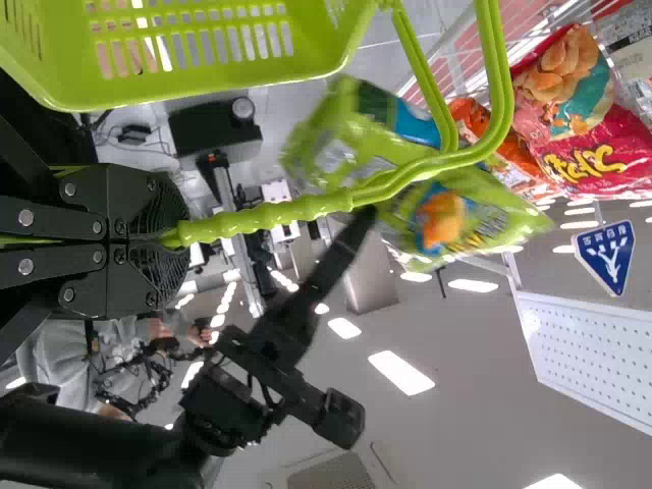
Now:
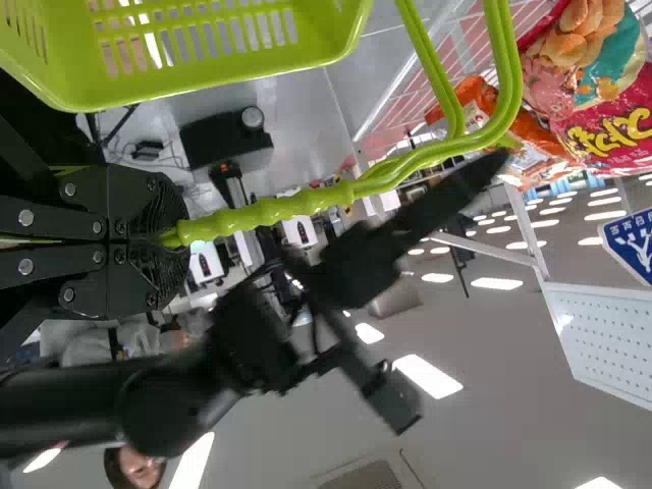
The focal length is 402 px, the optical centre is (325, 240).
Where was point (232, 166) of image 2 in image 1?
[220, 156]
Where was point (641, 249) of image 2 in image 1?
[610, 260]
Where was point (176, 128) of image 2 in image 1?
[165, 115]
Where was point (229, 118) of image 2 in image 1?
[221, 110]
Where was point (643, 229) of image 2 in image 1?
[613, 242]
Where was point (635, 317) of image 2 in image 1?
[594, 327]
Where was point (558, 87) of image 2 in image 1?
[537, 117]
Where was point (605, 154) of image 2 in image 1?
[575, 181]
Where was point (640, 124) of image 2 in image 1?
[604, 159]
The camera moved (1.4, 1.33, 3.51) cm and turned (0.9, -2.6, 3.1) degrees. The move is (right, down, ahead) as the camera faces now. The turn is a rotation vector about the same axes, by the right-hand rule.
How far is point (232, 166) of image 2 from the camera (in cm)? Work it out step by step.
Same point in image 1: (220, 156)
Lens distortion: small
With the camera's turn undone = (220, 156) rotated by (-0.9, 2.6, -3.1) degrees = (235, 169)
Shift in x = 235 - 232 = 3 px, too small to triangulate
Estimated depth ~ 290.3 cm
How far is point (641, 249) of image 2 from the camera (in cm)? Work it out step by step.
Same point in image 1: (610, 260)
Lens distortion: small
With the camera's turn undone = (610, 260) rotated by (-0.9, 2.6, -3.1) degrees = (639, 251)
Shift in x = 639 - 641 = -2 px, too small to triangulate
Estimated depth ~ 242.3 cm
